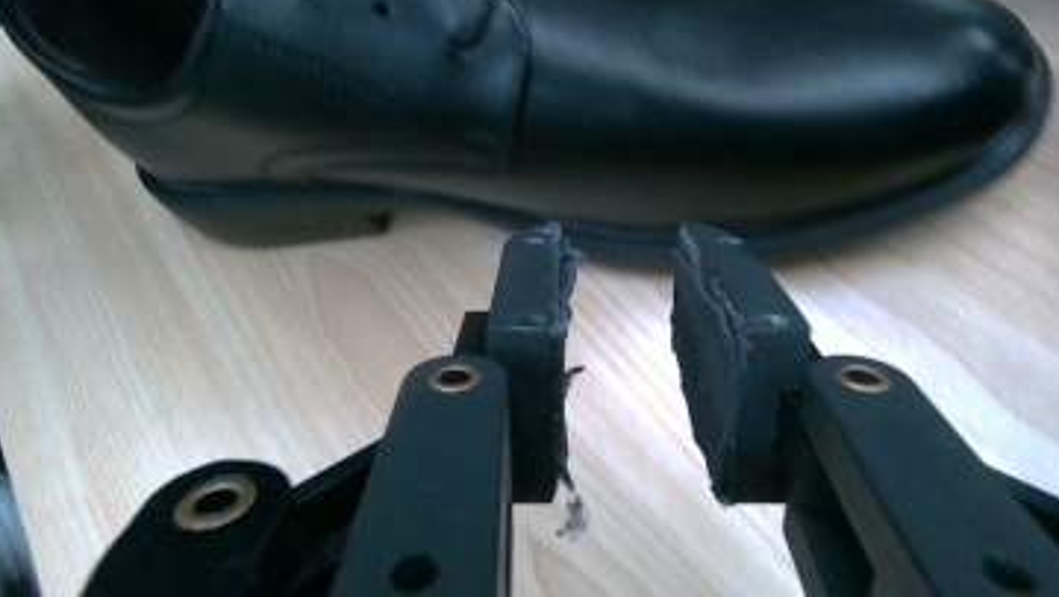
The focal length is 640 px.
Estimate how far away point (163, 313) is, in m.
0.235
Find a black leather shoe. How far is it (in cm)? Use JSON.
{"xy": [342, 60], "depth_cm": 15.0}
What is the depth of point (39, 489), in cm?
21.3
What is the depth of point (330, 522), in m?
0.065
